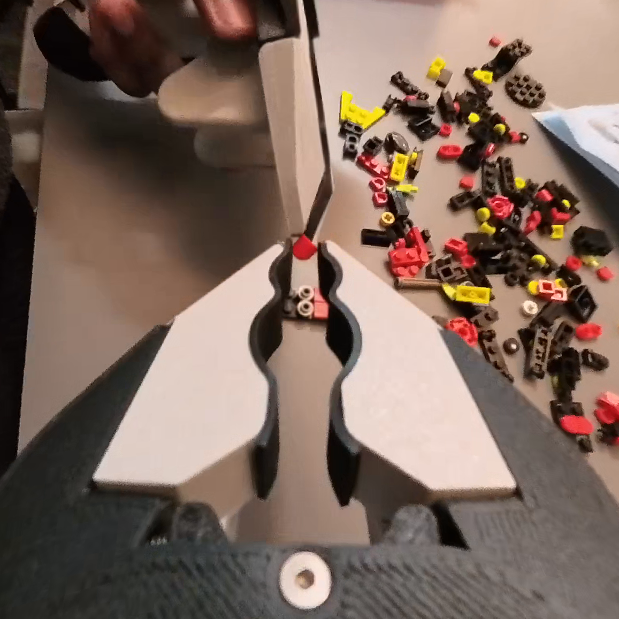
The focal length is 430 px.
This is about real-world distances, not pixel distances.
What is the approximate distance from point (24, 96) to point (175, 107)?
240mm

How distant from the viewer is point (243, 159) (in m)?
0.182

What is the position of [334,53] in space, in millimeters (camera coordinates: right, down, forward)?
(18, -182, 293)

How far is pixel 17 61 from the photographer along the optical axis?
1.030 metres

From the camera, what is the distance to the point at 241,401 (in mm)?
78

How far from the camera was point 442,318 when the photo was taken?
22.6 centimetres

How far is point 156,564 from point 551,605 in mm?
45

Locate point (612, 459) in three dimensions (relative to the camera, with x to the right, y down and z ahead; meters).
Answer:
(0.150, 0.073, 0.219)

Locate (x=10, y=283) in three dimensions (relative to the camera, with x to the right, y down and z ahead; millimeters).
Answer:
(-133, -12, 191)

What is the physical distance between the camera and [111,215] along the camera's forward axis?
212 mm

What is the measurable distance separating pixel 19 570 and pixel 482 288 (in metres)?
0.214

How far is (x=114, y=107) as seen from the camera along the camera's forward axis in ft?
0.773

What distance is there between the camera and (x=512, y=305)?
24.2 centimetres

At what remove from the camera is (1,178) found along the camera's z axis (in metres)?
0.159

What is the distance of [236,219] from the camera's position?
0.226 metres

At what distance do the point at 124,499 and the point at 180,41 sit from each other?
7.35 inches
